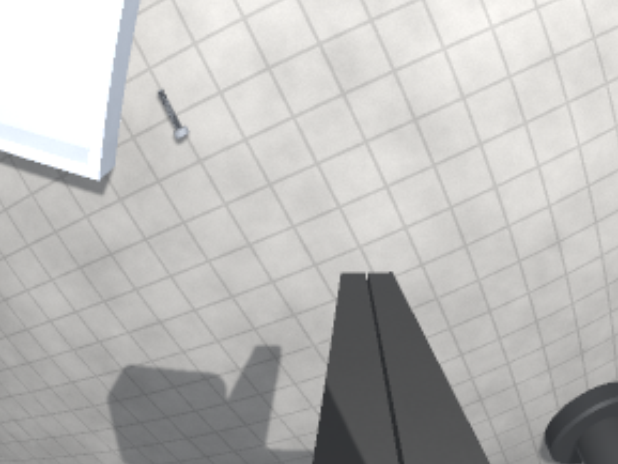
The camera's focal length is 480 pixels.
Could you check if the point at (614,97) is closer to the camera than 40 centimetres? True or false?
true
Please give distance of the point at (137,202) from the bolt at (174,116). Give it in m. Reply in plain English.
The point at (137,202) and the bolt at (174,116) are 0.058 metres apart.
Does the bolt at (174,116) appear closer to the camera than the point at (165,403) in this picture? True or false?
true
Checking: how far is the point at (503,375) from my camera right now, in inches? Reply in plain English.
The depth of the point at (503,375) is 12.7 inches.
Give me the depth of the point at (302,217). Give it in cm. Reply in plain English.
Seen from the camera, the point at (302,217) lies at a depth of 26.2 centimetres.
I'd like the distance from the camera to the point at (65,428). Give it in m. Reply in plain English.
Measured from the camera, the point at (65,428) is 0.369 metres away.
